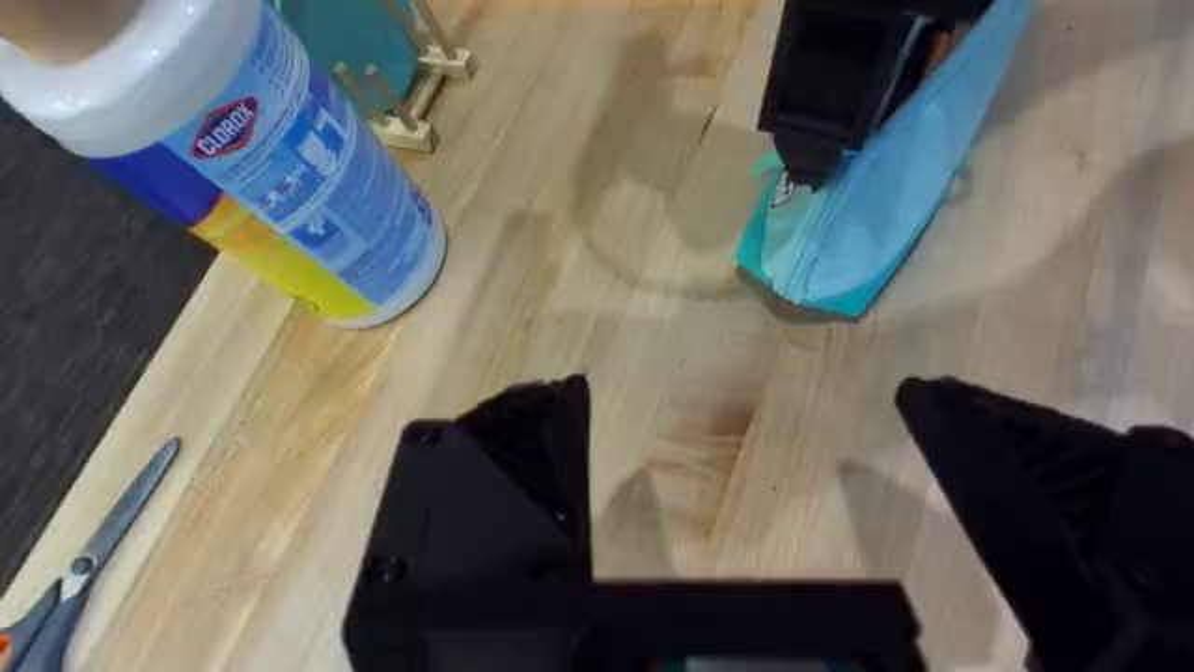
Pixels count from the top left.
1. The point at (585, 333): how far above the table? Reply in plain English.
It's 0.000 m up.
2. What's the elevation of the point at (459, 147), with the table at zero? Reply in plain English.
Its height is 0.000 m.
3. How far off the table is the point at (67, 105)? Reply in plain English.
It's 0.211 m up.
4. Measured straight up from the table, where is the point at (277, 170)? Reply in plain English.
Its height is 0.145 m.
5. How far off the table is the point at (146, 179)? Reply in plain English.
It's 0.172 m up.
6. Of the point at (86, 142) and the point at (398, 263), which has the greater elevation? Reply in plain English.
The point at (86, 142) is higher.
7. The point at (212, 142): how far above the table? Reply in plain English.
It's 0.176 m up.
